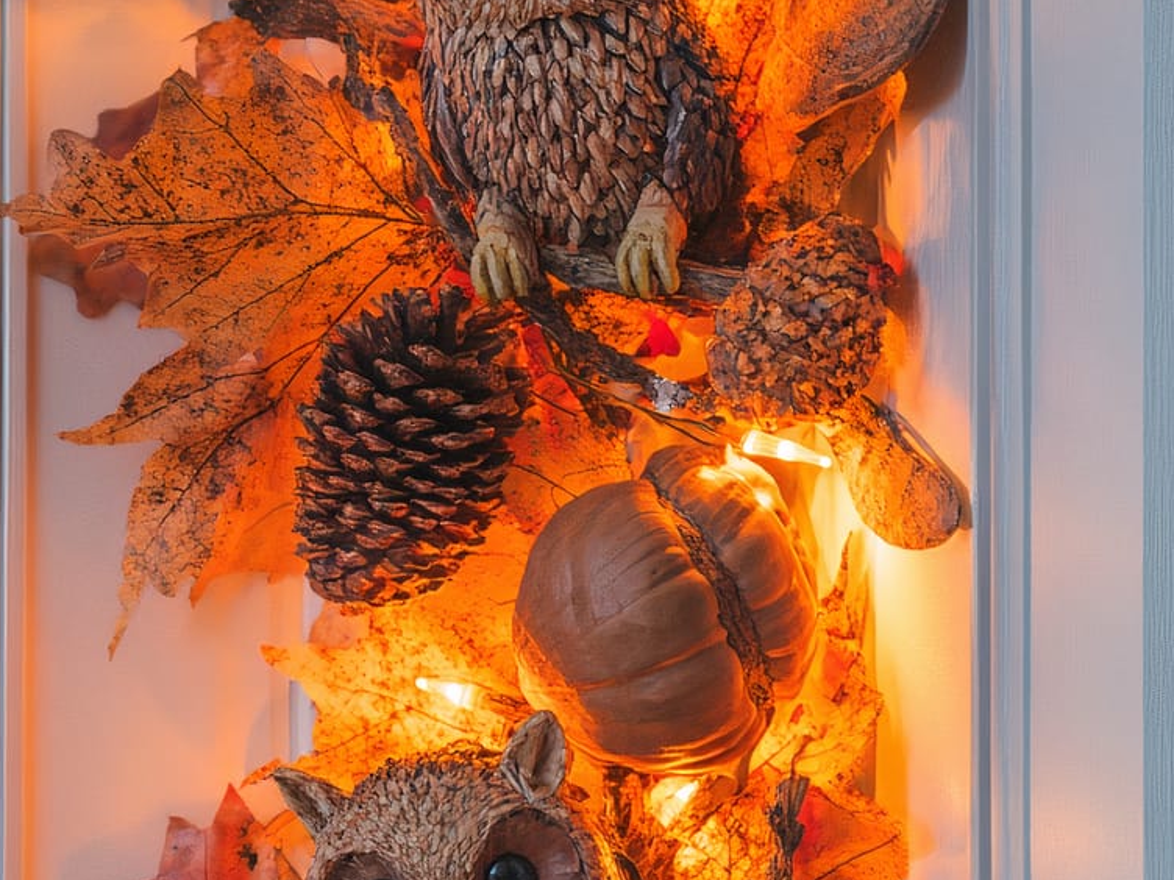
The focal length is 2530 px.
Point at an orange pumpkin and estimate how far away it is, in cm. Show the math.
Position in the image: (667, 615)
Edge pixels: (615, 760), (720, 462)
Size in the image = sqrt((720 - 615)^2 + (760 - 462)^2) = 316 px
True size: about 7.3 cm
Distance from the camera = focal length * true size / size in the image = 2530 * 7.3 / 316 = 58.4 cm
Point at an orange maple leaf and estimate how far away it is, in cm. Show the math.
Position in the image: (239, 297)
Edge pixels: (192, 592), (272, 53)
Size in the image = sqrt((272 - 192)^2 + (592 - 53)^2) = 545 px
True size: about 13.9 cm
Distance from the camera = focal length * true size / size in the image = 2530 * 13.9 / 545 = 64.5 cm
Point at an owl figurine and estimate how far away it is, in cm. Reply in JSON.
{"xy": [558, 11], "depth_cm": 58.4}
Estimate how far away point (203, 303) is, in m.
0.642
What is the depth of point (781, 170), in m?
0.616
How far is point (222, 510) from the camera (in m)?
0.658
